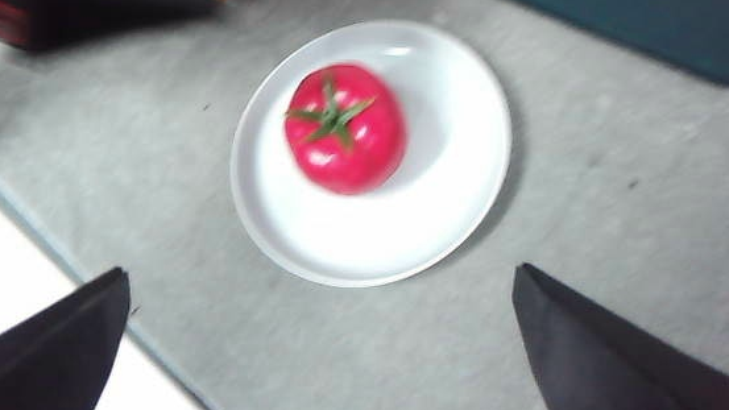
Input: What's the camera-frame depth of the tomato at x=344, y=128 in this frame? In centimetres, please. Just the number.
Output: 34.3
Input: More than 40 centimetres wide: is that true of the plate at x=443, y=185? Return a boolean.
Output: False
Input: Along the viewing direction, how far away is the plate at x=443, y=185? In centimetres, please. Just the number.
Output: 37.5
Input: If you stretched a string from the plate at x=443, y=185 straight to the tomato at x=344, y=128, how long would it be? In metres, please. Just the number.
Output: 0.080
